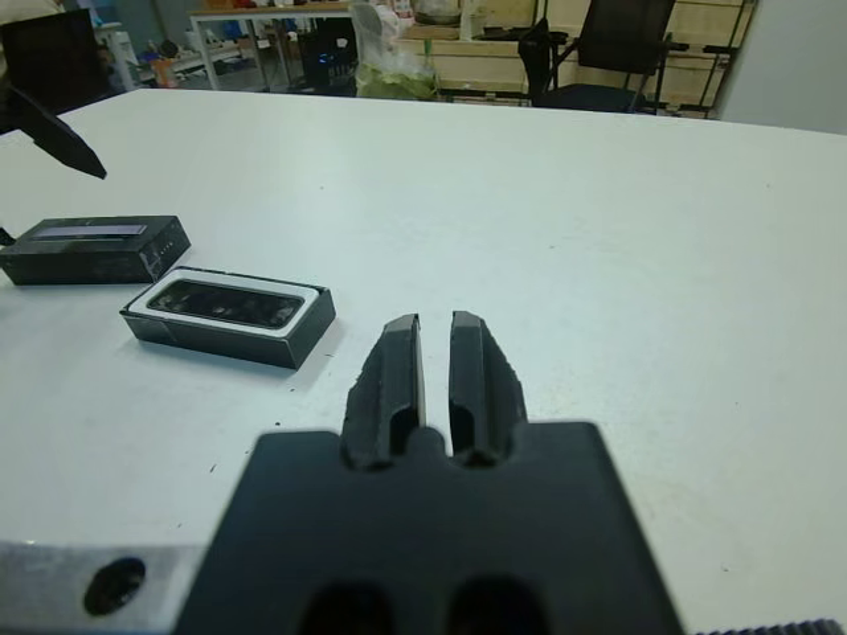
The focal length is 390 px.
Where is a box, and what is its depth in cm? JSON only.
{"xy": [285, 345], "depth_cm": 20.1}
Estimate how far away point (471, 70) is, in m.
2.123
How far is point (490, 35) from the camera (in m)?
2.080
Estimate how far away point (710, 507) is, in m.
0.154
